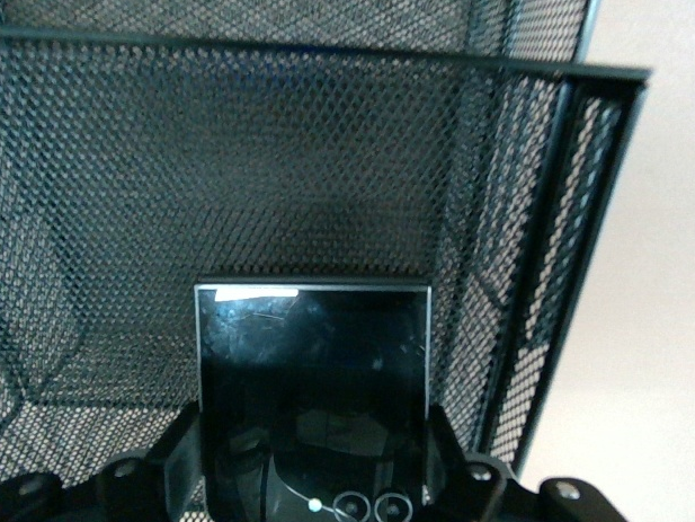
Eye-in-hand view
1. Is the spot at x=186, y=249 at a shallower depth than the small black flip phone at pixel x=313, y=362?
no
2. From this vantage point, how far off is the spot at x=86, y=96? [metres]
0.241 metres
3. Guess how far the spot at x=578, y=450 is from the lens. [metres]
0.378 metres
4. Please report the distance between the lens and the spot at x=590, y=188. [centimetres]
12.1 centimetres
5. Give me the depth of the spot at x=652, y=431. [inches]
14.6 inches
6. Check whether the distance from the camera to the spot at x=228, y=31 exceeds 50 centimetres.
no
